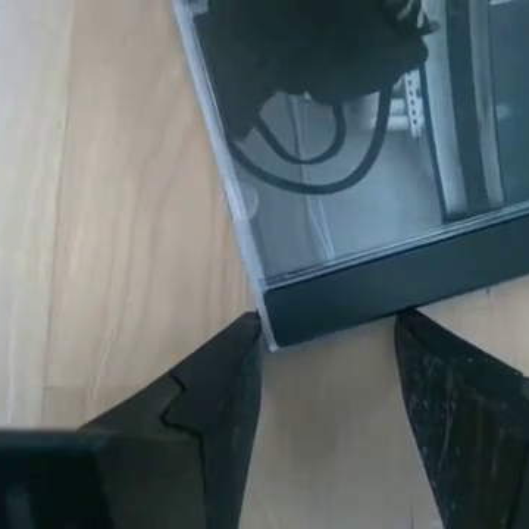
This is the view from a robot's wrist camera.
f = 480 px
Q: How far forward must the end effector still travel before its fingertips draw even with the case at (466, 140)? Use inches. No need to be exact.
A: 1
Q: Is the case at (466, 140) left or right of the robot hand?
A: right
